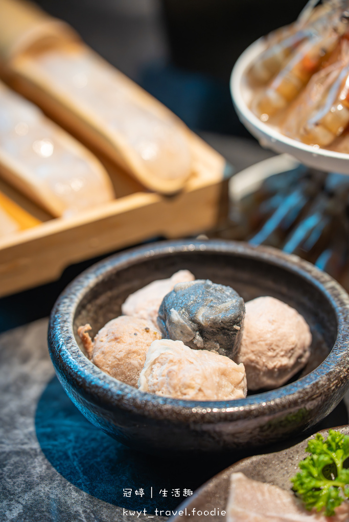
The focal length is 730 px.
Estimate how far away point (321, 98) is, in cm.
32.4
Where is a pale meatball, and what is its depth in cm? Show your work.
Location: (190, 373)
Opposite edges: (144, 365), (245, 383)
Size in pixels = sqrt((245 - 144)**2 + (383 - 365)**2) = 103 px
Real size ~ 3.7 cm
Depth = focal length * real size / size in pixels = 730 * 3.7 / 103 = 26.2 cm
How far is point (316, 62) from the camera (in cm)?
33.8
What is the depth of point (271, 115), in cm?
34.2
